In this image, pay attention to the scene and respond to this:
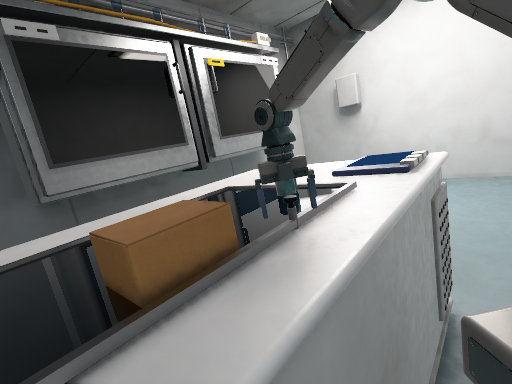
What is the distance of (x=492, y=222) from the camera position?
240.3 centimetres

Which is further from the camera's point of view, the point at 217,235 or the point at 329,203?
the point at 329,203

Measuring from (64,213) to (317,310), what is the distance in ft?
9.201

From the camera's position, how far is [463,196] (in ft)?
10.421

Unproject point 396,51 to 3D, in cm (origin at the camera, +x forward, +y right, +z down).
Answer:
(404.1, 211.1, -211.1)

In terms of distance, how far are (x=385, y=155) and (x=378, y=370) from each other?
3.206 ft

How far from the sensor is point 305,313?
1.186 feet

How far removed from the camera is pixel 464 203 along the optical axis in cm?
296.0

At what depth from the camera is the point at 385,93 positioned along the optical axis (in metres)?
4.287

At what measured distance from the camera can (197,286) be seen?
0.450m

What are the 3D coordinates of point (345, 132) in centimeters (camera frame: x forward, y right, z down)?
(487.4, 162.2, -107.8)

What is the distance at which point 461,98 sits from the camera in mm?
3701

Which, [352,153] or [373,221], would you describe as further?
[352,153]

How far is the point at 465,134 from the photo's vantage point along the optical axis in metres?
3.777

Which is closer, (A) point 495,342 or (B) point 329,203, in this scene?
(A) point 495,342

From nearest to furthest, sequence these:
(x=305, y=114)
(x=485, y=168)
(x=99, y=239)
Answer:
(x=99, y=239)
(x=485, y=168)
(x=305, y=114)

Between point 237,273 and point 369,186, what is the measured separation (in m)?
0.640

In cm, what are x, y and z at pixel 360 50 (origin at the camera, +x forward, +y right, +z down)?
(435.4, 169.2, -229.1)

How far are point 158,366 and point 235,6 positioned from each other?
178.49 inches

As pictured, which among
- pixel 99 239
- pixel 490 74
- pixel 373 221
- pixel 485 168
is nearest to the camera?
pixel 99 239

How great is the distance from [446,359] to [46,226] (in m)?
2.988

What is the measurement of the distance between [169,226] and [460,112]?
4603 mm

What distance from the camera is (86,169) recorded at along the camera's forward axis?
2.101m
